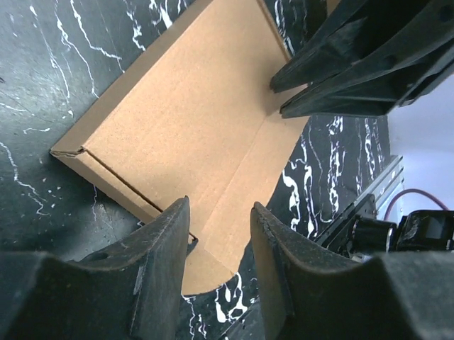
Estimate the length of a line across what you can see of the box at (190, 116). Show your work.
Actual size ~ 14.4 cm
Endpoints: (135, 61), (270, 195)
Apparent size = sqrt((270 - 135)**2 + (195 - 61)**2) = 190 px
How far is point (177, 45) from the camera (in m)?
0.167
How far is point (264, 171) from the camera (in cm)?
22.8
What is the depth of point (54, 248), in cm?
17.1
